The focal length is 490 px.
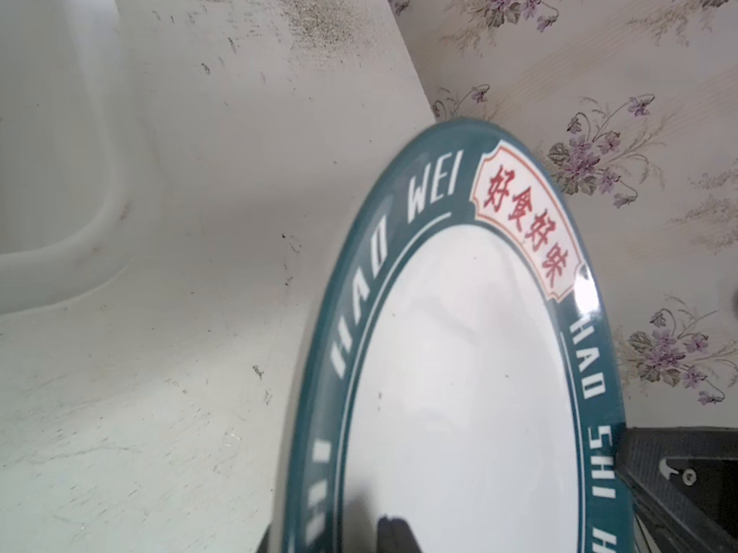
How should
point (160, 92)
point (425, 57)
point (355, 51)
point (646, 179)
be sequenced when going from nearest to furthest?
point (160, 92), point (355, 51), point (646, 179), point (425, 57)

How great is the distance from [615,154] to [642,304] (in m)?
0.170

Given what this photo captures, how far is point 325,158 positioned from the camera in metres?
0.439

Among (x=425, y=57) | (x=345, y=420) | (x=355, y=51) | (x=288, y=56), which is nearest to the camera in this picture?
(x=345, y=420)

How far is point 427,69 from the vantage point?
0.673 meters

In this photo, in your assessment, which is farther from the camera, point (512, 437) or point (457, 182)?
point (512, 437)

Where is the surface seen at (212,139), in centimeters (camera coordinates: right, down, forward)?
(-11.8, -9.6, 35.7)

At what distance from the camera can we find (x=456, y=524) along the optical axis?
0.419 feet

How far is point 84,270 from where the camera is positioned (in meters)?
0.139

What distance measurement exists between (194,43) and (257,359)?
9.16 inches

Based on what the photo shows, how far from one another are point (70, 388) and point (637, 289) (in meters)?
0.592

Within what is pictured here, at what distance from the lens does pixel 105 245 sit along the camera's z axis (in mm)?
144

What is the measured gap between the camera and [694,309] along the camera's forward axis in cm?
57.3

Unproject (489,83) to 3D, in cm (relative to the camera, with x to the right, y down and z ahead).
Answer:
(15.2, -23.2, 63.1)

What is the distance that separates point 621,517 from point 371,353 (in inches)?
6.09

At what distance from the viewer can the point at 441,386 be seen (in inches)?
5.08

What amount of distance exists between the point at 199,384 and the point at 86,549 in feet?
0.319

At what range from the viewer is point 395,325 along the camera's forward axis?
0.374ft

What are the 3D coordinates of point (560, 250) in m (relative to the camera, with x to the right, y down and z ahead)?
(0.068, -0.009, 0.179)

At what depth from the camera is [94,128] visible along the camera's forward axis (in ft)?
0.510

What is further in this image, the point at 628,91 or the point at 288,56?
the point at 628,91

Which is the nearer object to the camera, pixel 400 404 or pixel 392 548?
pixel 392 548

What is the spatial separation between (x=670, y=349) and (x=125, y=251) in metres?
0.630
